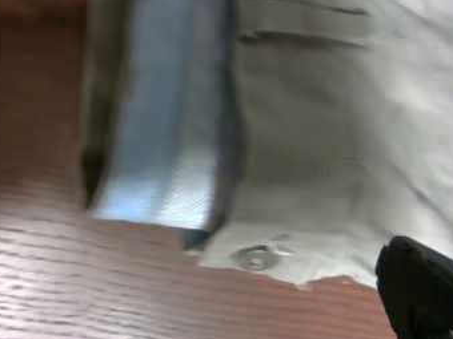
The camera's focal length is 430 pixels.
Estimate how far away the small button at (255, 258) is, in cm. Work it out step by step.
Real span ~ 1.6 cm
Edges: (232, 258), (279, 258)
Span in the image = 279 - 232 = 47 px
Depth = focal length * real span / span in the image = 430 * 1.6 / 47 = 14.6 cm
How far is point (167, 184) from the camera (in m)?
0.136
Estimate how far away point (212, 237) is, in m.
0.142
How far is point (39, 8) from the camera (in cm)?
16.0
